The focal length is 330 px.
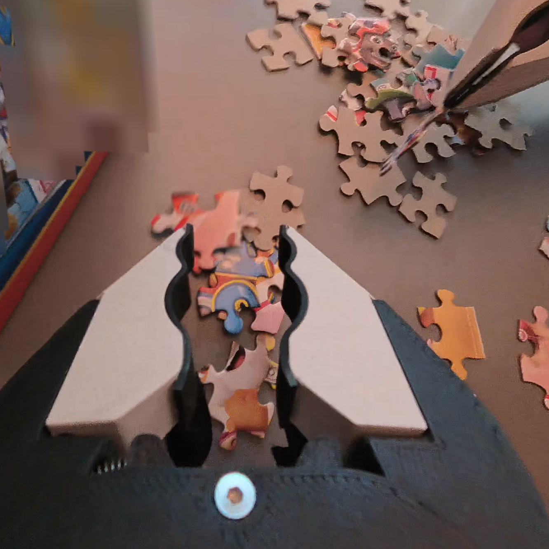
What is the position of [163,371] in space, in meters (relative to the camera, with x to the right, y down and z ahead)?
(-0.025, 0.021, 0.071)

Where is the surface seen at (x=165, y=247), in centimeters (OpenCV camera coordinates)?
(-3.9, -1.0, 11.2)

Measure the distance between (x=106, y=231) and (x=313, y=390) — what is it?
5.89 inches

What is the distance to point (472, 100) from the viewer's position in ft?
0.561

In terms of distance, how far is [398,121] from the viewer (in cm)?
25.3

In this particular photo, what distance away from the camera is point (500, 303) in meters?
0.238

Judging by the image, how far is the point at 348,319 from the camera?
0.292ft

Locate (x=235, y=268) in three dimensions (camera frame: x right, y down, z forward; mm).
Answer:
(-24, -4, 185)

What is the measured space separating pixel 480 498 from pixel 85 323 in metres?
0.086

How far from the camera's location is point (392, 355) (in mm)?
81

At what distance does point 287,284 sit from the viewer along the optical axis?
10.6 cm

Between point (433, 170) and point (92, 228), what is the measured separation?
0.232 m

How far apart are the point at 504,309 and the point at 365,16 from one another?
0.247 m

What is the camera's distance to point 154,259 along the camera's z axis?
106 mm

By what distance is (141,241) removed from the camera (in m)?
0.175

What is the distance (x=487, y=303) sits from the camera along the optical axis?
9.23 inches
